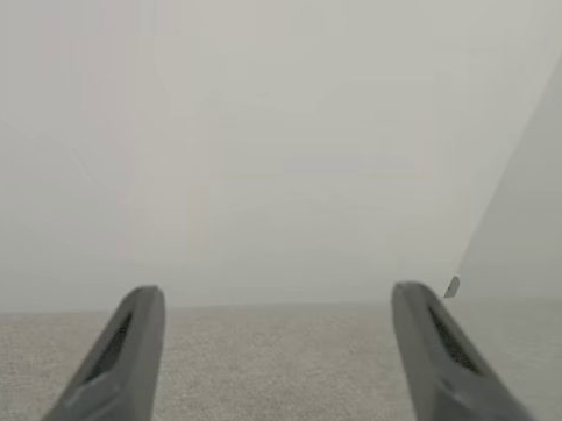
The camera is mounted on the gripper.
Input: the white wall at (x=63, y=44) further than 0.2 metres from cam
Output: yes
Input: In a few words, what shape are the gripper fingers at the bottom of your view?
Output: Long and tapered, with rounded tips
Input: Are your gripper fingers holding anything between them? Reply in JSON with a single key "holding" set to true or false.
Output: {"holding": false}
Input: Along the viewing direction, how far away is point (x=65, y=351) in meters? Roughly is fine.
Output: 0.31
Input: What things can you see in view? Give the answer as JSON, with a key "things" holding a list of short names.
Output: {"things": ["pale walls", "speckled grey-beige surface", "two gripper fingers", "small dark object near the corner"]}
